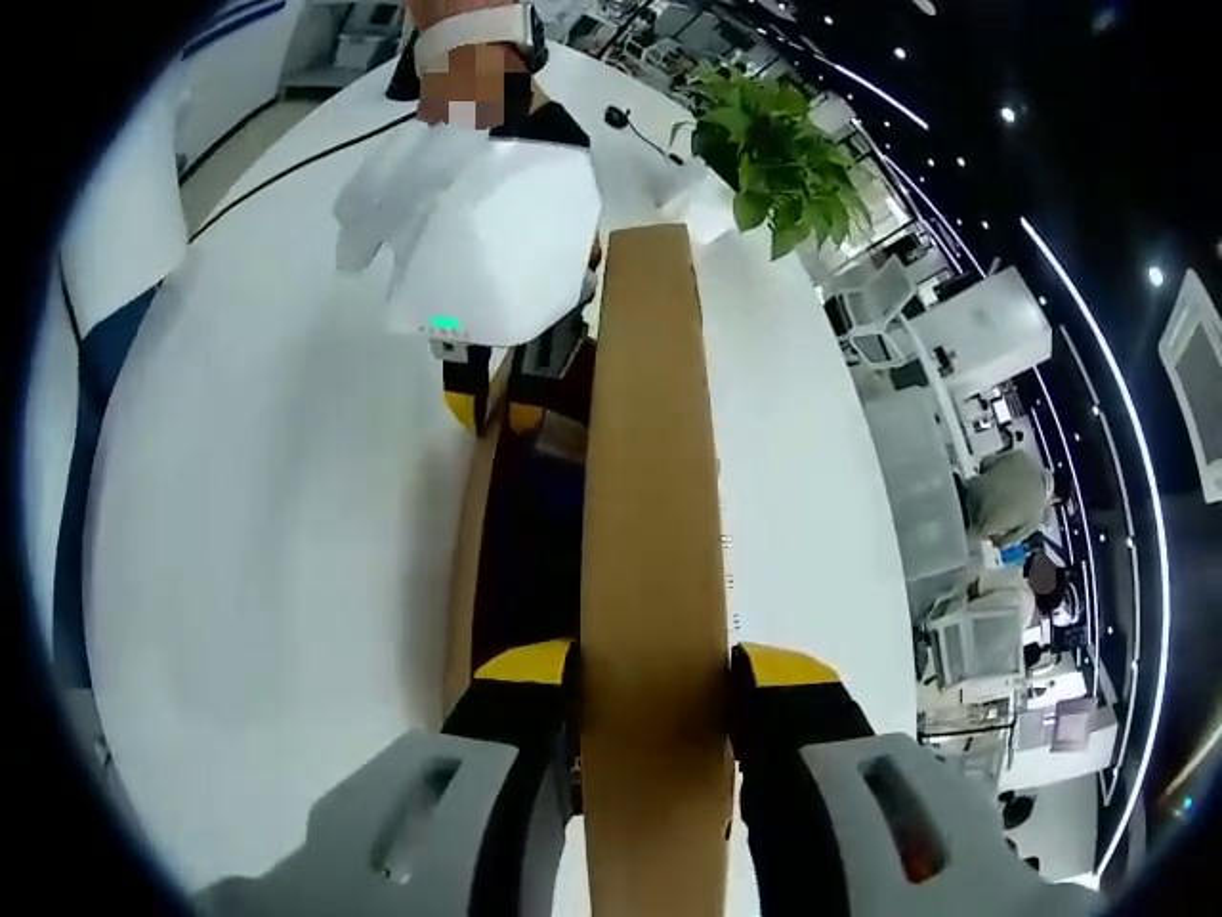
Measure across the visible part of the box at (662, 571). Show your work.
Physical size ≈ 4.0 cm
Opposite edges: (581, 575), (721, 569)
Size in pixels = √((721 − 581)² + (575 − 569)²) = 140 px
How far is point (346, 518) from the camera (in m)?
0.209
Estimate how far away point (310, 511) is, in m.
0.194
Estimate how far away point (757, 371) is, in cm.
57.0
